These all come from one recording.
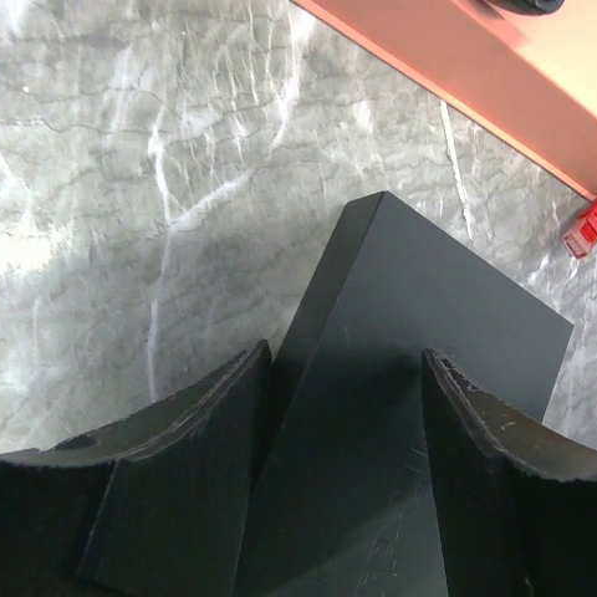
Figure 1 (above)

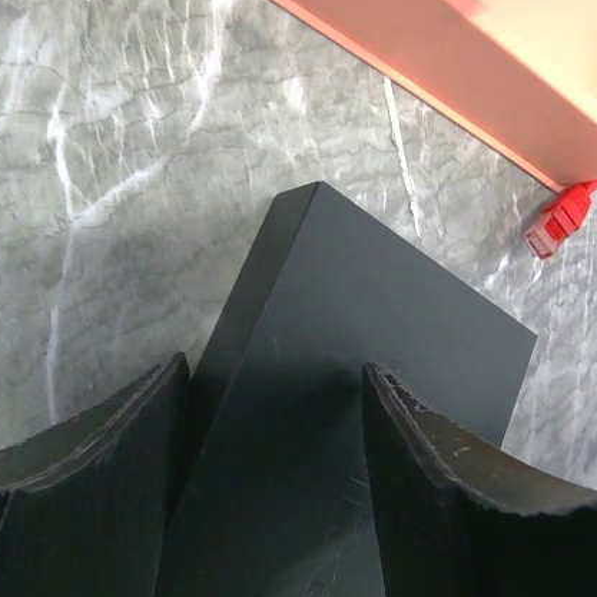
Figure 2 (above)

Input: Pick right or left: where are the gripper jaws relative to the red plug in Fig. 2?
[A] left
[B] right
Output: [A]
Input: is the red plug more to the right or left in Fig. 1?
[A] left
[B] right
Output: [B]
